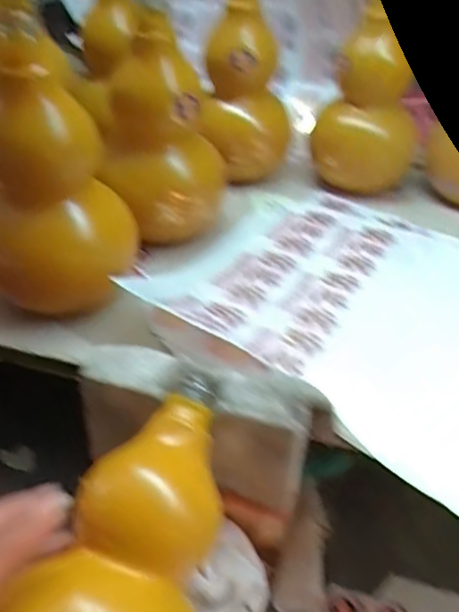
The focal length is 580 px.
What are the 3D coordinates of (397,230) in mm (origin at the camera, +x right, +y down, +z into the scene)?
(145, -65, 493)

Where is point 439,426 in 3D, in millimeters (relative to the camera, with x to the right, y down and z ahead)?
(135, 77, 367)

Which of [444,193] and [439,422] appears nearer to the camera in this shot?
[439,422]

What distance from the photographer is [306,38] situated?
627 millimetres

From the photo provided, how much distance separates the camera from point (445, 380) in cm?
39.5

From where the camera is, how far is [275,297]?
0.417 meters

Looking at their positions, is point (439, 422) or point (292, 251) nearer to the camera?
point (439, 422)

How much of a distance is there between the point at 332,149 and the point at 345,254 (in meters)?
0.128

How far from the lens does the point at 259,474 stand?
1.060 ft

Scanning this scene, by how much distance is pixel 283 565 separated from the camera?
37.8cm

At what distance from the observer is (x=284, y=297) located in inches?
16.51

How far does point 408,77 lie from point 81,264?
0.328 meters

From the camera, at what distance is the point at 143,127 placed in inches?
16.82

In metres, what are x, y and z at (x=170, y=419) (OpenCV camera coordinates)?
(-0.030, 0.058, 0.298)

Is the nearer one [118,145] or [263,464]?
[263,464]

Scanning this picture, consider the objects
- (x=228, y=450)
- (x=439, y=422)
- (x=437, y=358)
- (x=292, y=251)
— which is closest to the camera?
(x=228, y=450)

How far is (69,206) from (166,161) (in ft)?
0.357

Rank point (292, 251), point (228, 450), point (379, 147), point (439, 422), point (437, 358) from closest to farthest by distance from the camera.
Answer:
point (228, 450), point (439, 422), point (437, 358), point (292, 251), point (379, 147)

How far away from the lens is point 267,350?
1.210 ft

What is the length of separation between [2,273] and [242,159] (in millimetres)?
249

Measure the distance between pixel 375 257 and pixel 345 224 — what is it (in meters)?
0.050

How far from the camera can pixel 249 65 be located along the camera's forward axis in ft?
1.632

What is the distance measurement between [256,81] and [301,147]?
8.5 centimetres
